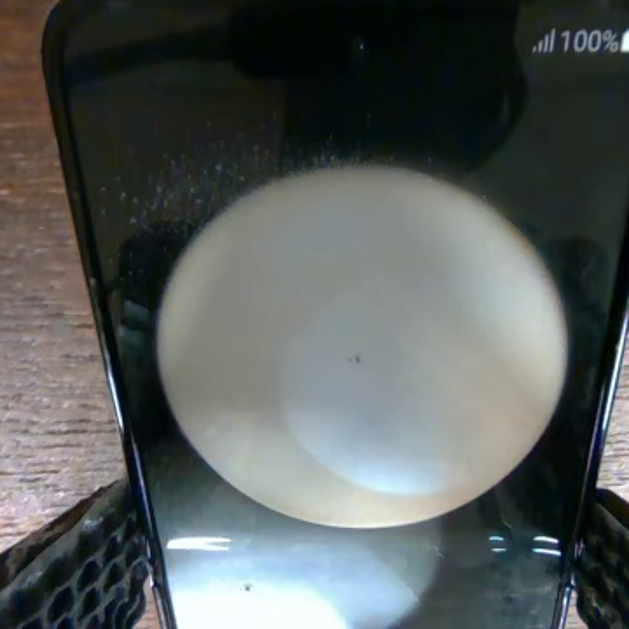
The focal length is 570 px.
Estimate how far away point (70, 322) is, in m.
0.09
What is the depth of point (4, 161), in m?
0.08
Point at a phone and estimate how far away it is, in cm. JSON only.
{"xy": [498, 96], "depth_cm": 6.5}
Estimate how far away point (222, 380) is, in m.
0.08
